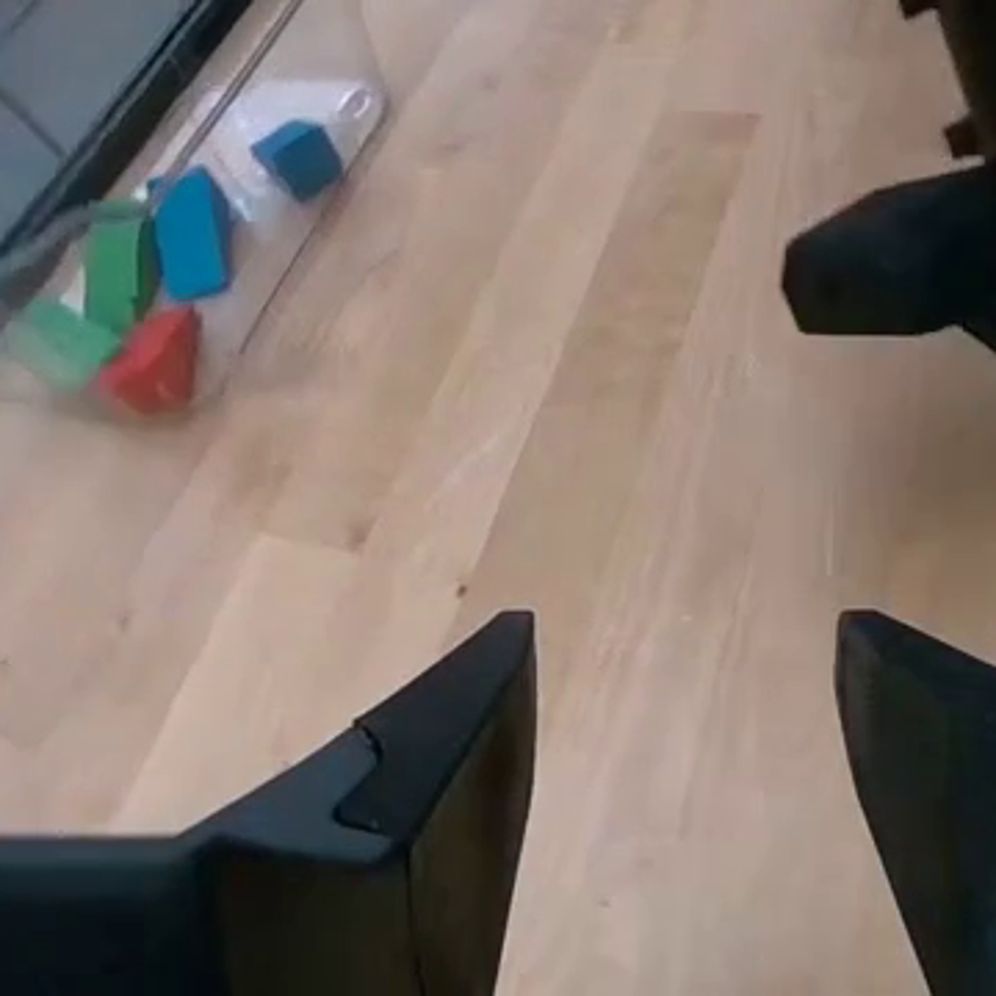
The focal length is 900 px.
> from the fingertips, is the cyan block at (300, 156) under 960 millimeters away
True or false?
true
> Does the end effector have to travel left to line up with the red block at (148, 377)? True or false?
true
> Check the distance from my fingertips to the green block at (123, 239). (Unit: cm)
Looks like 42.9 centimeters.
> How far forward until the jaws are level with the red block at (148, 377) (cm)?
Around 27.7 centimeters forward.
